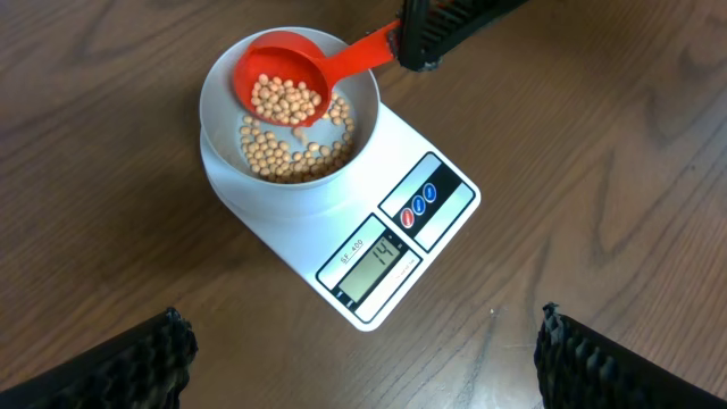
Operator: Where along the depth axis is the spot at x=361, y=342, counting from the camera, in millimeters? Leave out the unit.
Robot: 288
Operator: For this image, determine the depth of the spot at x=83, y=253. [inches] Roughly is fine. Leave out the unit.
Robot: 11
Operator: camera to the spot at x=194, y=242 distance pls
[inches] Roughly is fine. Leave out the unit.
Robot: 12
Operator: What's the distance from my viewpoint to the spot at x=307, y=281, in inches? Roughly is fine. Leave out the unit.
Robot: 11
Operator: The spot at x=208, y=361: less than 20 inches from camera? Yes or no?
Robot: Yes
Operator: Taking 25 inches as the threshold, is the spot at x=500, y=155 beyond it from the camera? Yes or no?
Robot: No
